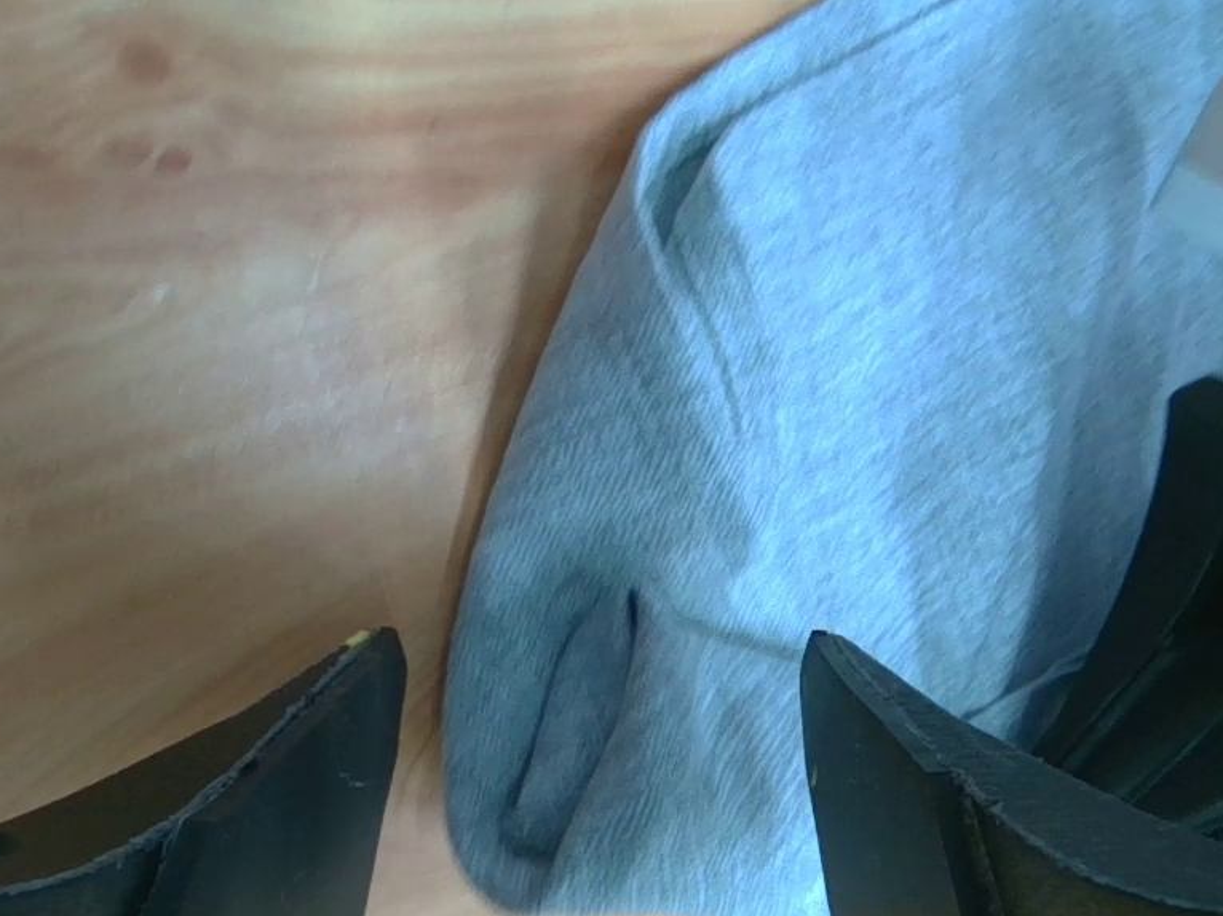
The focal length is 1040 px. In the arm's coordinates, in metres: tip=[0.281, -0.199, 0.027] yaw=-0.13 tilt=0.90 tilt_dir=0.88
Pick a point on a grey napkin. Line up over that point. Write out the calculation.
Grey napkin: pixel (888, 319)
Where the gripper would land: (532, 635)
Offset right in the picture ≈ 0.080 m
Offset up in the picture ≈ 0.052 m
Picture right, in the arm's axes = (cos(yaw), sin(yaw)) = (cos(-0.13), sin(-0.13)) = (0.992, -0.130)
Picture up, in the arm's axes = (-sin(yaw), cos(yaw)) = (0.130, 0.992)
Move = offset right * picture right + offset up * picture up = 0.080 * (0.992, -0.130) + 0.052 * (0.130, 0.992) = (0.086, 0.041) m
Target = tip + move = (0.281, -0.199) + (0.086, 0.041) = (0.367, -0.158) m
Length of the move = sqrt(0.086^2 + 0.041^2) = 0.095 m
Lined up before moving (within 0.02 m)? 0.095 >= 0.02, so no
